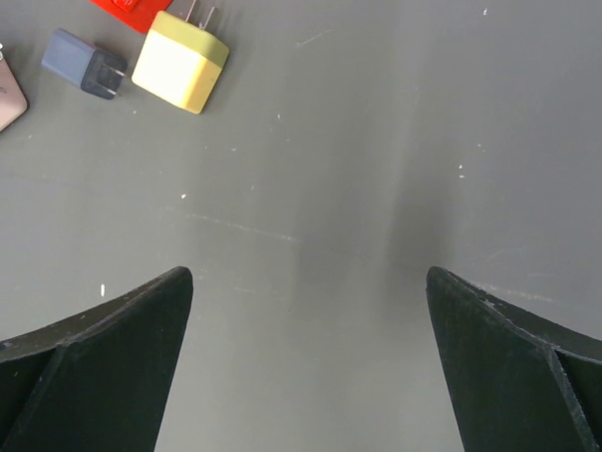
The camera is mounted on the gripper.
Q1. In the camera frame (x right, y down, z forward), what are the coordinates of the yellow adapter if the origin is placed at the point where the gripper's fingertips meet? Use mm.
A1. (-74, -113, 72)

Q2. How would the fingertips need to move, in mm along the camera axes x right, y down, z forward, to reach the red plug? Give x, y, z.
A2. (-105, -151, 78)

